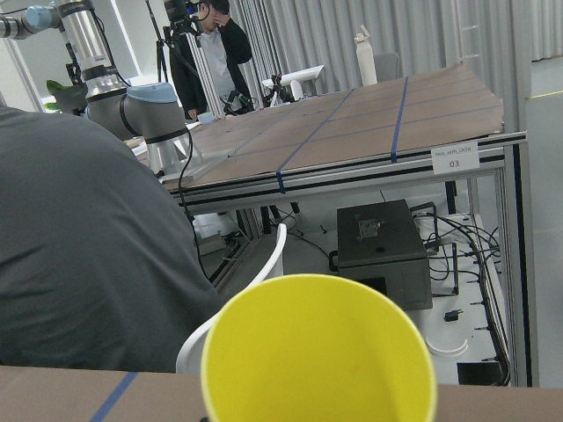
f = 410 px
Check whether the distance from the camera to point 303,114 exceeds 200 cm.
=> No
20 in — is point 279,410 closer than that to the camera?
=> Yes
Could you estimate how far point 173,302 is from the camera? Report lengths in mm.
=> Approx. 701 mm
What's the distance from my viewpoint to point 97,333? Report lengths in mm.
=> Approx. 588 mm
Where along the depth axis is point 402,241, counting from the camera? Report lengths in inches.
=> Approx. 57.0 in
